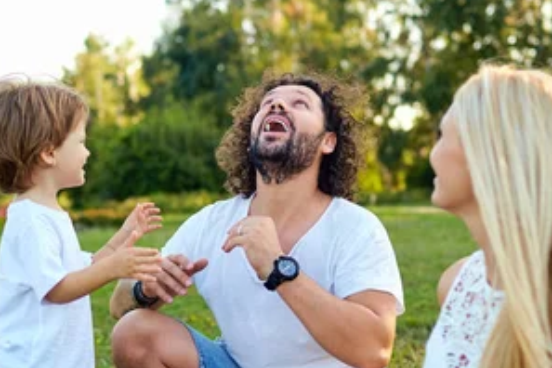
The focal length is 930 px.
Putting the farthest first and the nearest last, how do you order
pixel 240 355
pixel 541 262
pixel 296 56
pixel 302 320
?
pixel 296 56 > pixel 240 355 > pixel 302 320 > pixel 541 262

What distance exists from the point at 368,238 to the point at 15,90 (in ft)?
3.62

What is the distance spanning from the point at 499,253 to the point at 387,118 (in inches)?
1185

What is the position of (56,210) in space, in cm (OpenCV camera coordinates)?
(-62, 8, 267)

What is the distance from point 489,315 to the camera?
1690 millimetres

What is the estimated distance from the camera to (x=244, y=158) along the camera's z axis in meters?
3.35

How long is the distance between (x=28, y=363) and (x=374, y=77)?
2903cm

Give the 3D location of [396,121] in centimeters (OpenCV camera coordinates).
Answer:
(408, -210, 3130)

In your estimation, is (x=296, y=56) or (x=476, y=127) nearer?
(x=476, y=127)

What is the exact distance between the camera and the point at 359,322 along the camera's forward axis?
8.17 ft

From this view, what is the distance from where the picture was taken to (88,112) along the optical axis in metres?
2.76

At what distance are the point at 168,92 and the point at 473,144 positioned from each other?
111 ft

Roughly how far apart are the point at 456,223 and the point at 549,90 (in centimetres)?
1308

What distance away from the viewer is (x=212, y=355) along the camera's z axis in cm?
291

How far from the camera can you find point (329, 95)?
328cm

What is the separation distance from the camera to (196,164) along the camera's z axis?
22493 millimetres

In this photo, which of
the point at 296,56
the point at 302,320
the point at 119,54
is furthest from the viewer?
the point at 119,54

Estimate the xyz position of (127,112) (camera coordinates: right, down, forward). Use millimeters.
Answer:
(-7346, -3542, 46465)

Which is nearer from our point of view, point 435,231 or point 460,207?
point 460,207

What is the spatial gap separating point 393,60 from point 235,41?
655 centimetres

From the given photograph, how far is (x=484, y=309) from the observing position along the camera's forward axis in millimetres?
1714

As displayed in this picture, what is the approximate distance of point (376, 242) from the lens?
9.00 ft

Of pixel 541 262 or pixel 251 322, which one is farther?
pixel 251 322
